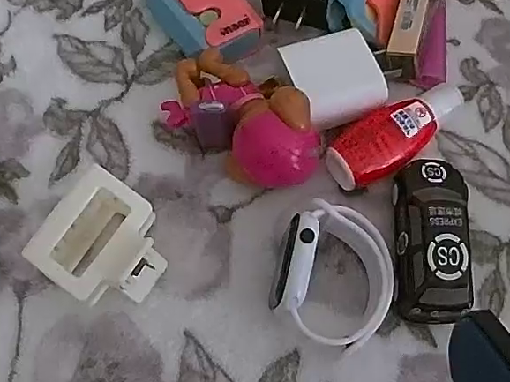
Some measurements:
If you listed the objects in the order a Hebrew reader scans a line, which comes last, the white watch or the white clip?
the white clip

Looking at a see-through print of this image from behind, is the white clip to the left or right of the white watch?
right

